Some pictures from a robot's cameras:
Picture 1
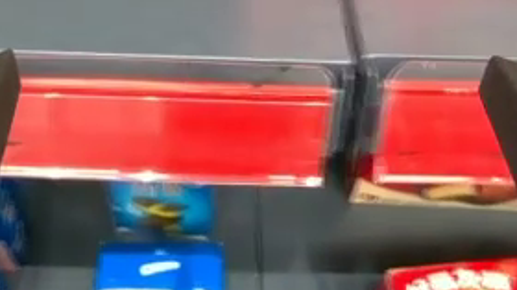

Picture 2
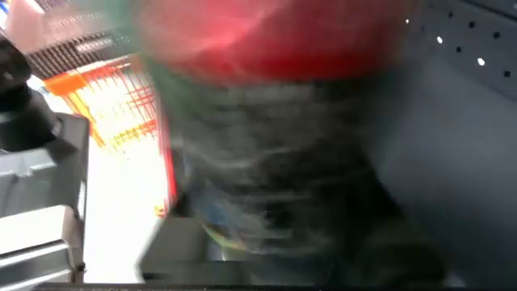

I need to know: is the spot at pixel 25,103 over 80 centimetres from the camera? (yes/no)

No.

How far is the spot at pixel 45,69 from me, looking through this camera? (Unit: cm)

Around 56.3 centimetres.

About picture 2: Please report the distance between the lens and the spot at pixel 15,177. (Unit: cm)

Around 38.1 centimetres.

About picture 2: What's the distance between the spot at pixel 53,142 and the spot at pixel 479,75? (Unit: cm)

Around 56.3 centimetres.

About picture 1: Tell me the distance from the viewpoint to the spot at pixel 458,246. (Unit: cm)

Around 61.7 centimetres.

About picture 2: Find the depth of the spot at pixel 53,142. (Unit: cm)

Around 41.2 centimetres.

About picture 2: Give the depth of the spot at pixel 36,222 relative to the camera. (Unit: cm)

Around 33.4 centimetres.

